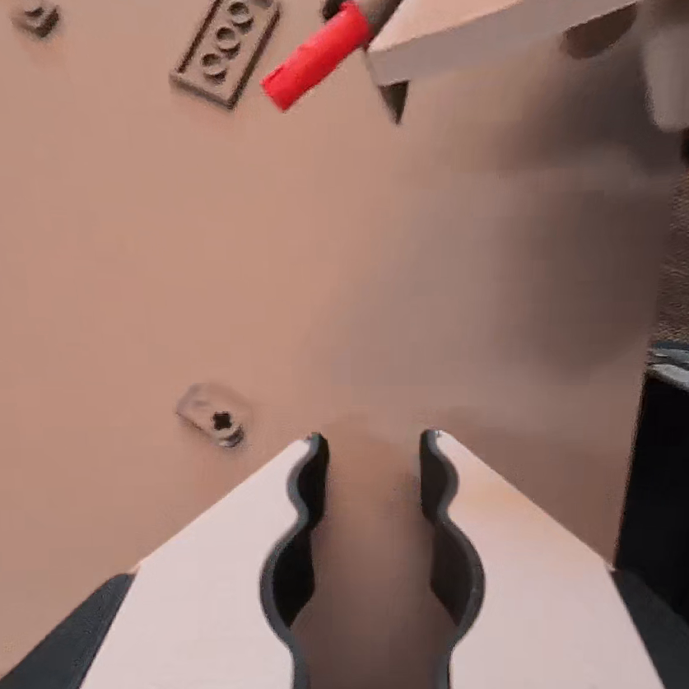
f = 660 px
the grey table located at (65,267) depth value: 6.6 in
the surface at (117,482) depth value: 5.9 in
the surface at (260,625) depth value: 3.1 in
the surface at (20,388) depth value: 6.2 in
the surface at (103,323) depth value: 6.5 in
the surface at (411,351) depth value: 6.5 in
